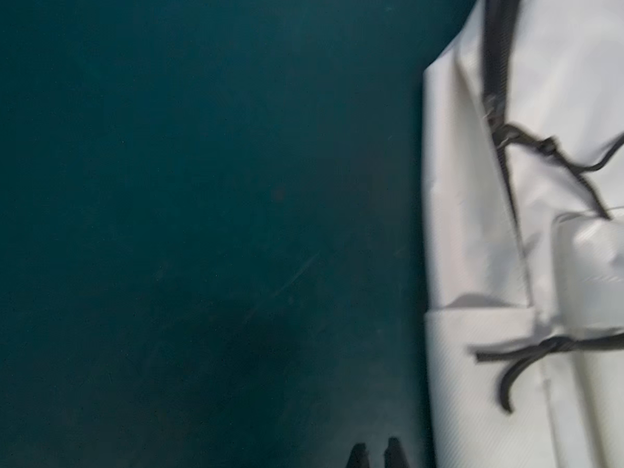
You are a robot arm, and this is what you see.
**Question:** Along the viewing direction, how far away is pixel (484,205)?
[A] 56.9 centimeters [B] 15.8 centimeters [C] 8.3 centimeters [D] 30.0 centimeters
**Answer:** B

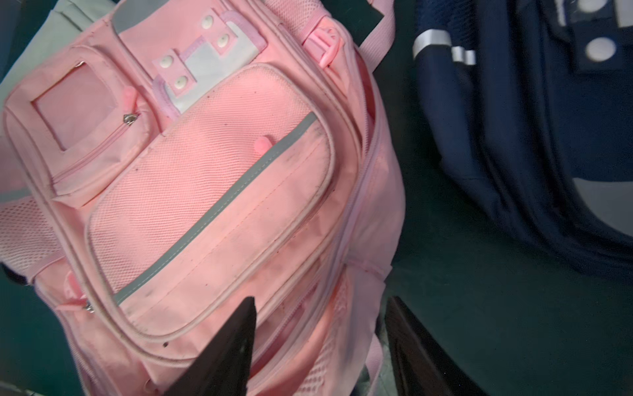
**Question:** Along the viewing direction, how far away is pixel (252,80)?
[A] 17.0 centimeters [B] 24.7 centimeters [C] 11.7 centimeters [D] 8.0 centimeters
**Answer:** A

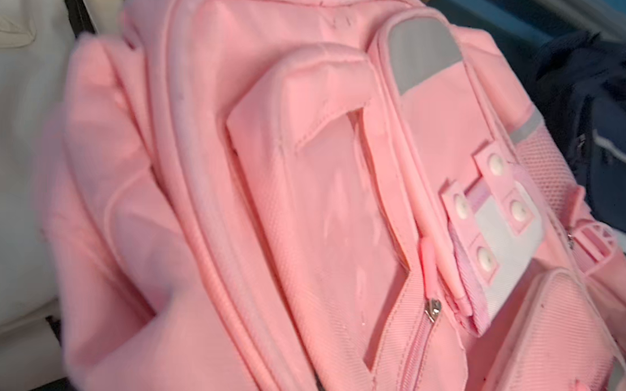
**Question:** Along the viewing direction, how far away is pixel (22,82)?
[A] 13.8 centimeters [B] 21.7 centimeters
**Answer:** B

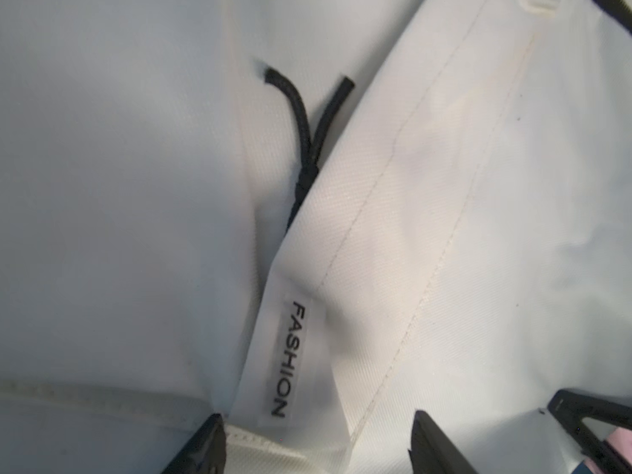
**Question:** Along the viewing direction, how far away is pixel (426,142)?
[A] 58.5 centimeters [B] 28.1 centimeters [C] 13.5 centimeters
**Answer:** C

